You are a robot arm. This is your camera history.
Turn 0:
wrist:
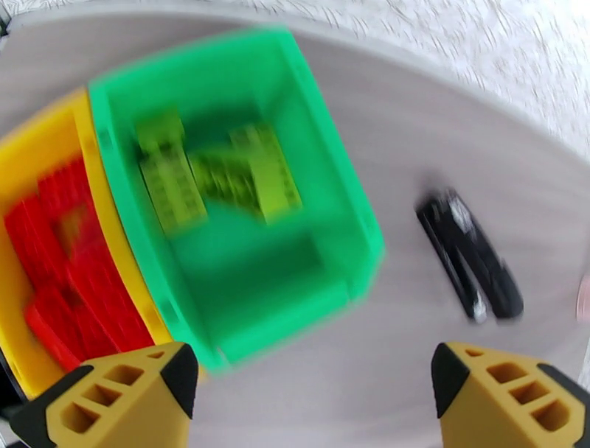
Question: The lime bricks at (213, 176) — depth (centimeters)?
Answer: 18.3 centimetres.

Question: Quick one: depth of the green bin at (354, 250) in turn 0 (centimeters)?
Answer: 18.0 centimetres.

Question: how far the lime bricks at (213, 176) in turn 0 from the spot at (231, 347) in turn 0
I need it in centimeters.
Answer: 10.3 centimetres.

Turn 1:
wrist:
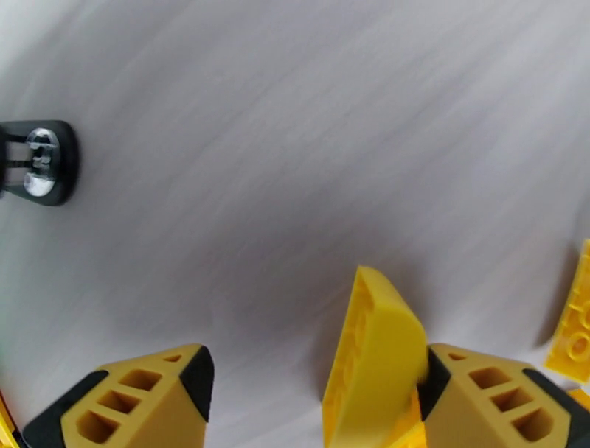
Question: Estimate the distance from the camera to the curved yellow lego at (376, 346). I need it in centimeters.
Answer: 6.7 centimetres.

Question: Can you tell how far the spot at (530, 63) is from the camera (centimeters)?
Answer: 8.9 centimetres.

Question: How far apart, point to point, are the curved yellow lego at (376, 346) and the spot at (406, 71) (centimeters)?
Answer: 8.6 centimetres.

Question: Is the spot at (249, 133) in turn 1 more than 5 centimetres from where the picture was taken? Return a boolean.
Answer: True

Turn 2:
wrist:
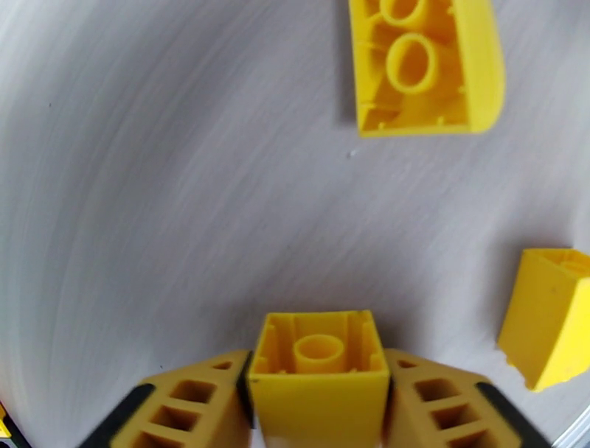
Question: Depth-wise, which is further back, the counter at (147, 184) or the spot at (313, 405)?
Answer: The counter at (147, 184).

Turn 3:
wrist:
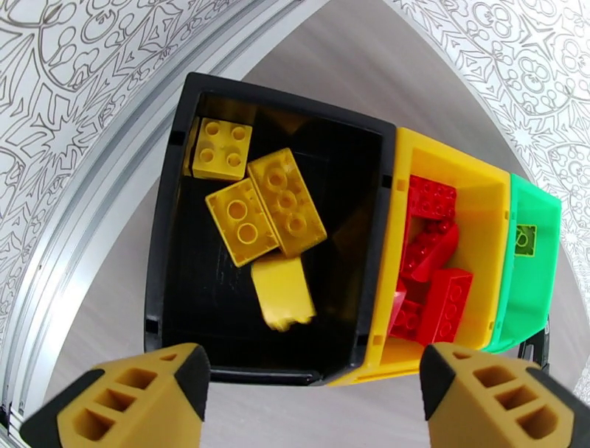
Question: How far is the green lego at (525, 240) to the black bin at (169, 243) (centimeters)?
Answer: 31.7 centimetres.

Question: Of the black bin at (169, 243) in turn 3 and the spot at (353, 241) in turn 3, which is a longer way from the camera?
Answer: The spot at (353, 241) in turn 3.

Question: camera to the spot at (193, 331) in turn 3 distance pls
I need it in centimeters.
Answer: 20.5 centimetres.

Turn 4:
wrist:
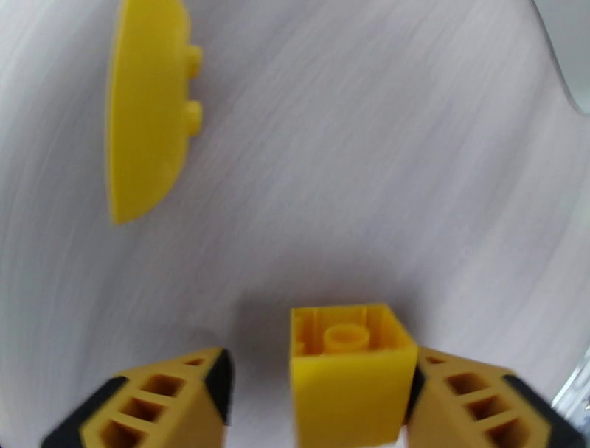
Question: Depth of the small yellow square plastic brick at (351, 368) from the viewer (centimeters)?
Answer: 6.3 centimetres.

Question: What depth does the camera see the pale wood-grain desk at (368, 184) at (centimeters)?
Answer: 9.3 centimetres.

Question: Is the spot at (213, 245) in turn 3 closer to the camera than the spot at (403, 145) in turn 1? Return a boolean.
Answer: False

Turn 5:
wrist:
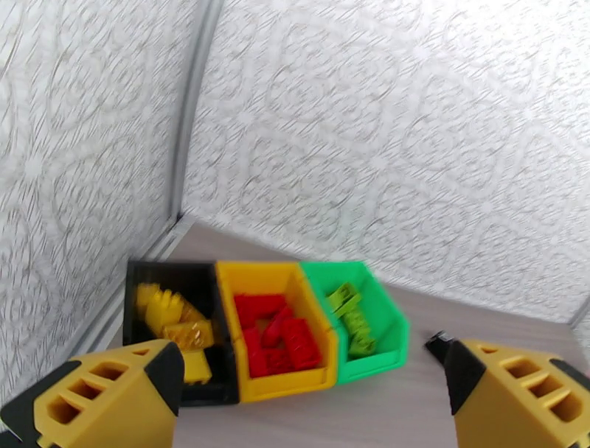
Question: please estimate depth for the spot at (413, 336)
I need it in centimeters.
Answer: 51.3 centimetres.

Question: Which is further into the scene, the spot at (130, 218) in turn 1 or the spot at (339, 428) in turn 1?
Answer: The spot at (130, 218) in turn 1.

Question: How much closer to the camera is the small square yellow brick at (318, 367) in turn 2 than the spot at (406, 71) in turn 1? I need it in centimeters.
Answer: 2.4 centimetres.

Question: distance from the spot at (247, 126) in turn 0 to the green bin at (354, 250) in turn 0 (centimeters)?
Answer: 10.5 centimetres.

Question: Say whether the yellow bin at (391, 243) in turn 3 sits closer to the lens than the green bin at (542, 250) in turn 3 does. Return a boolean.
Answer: True

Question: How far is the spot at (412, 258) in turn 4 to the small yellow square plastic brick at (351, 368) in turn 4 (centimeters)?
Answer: 4.7 centimetres.

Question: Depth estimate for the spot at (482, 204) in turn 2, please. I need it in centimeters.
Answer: 8.2 centimetres.

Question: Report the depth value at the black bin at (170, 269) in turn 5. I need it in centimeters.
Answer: 36.4 centimetres.

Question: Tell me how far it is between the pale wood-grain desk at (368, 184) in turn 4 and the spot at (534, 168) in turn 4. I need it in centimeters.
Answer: 7.5 centimetres.

